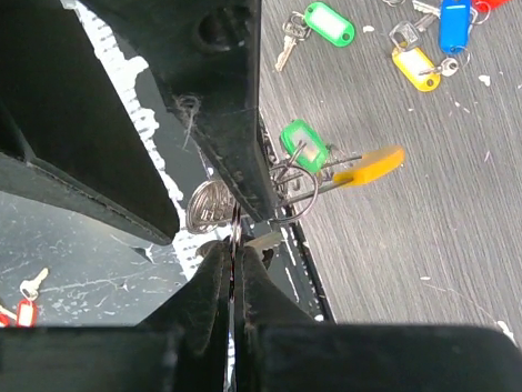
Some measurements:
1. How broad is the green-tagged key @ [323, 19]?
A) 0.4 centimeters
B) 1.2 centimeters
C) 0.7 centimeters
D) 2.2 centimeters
D
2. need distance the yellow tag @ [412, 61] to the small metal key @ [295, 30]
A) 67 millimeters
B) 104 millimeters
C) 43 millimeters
B
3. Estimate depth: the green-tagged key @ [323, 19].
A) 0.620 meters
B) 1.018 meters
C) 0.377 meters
C
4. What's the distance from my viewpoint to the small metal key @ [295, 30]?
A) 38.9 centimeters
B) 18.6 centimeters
A
